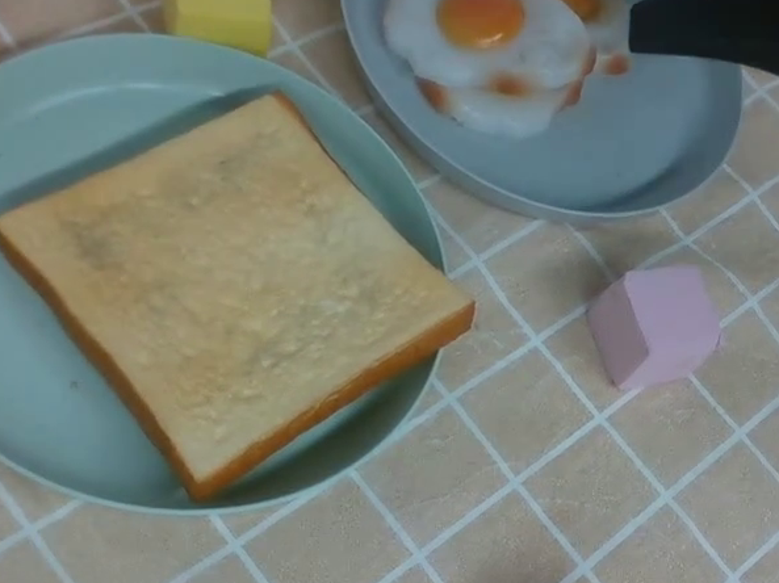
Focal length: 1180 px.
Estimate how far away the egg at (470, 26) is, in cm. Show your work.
Physical size ≈ 9.4 cm
Edges: (383, 18), (590, 37)
Size in the image = √((590 − 383)² + (37 − 18)²) = 208 px
Distance = focal length × physical size / size in the image = 1180 × 9.4 / 208 = 53.3 cm
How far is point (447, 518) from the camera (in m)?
0.422
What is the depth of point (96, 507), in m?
0.381
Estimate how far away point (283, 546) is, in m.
0.396
